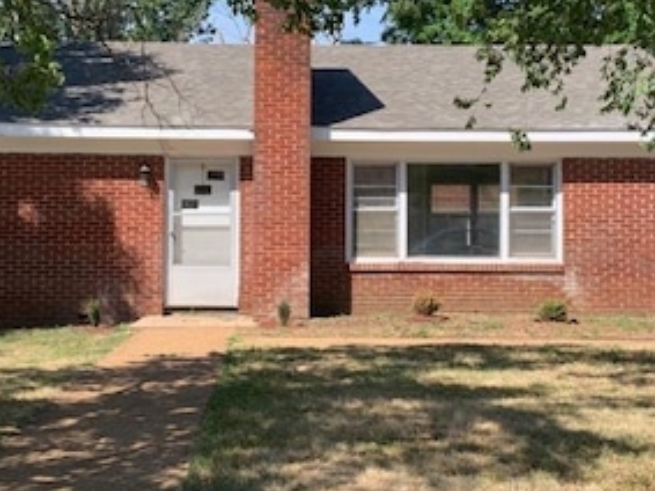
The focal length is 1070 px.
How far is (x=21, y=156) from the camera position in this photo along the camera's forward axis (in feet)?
48.1

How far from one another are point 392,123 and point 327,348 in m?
4.25

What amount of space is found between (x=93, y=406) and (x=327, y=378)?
2247mm

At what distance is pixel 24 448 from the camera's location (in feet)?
23.5

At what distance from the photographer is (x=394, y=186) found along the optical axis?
51.1 ft

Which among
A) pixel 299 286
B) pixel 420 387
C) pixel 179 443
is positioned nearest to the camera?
pixel 179 443

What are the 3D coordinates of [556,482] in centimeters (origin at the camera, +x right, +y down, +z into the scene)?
(127, 132, 603)

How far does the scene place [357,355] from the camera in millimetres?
11556

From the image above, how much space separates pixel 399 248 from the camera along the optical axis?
15.5 m

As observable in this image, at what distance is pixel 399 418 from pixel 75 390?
311 cm

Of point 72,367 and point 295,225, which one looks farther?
point 295,225

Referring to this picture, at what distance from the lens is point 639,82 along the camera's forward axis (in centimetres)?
1213

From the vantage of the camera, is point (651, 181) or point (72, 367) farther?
point (651, 181)

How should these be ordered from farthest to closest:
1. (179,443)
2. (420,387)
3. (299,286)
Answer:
(299,286), (420,387), (179,443)

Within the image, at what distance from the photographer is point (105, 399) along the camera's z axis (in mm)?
8959

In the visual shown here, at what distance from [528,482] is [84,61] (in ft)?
42.0

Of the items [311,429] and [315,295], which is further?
[315,295]

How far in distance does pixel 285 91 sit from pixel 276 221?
1.75m

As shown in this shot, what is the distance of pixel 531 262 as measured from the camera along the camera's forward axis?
15.6 meters

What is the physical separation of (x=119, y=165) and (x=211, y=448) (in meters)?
8.50

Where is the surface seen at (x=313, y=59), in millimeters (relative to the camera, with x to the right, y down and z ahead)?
(-236, -3154, 18046)

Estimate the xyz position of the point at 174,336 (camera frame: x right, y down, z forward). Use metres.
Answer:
(-1.88, 1.12, 13.19)

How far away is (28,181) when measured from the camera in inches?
579
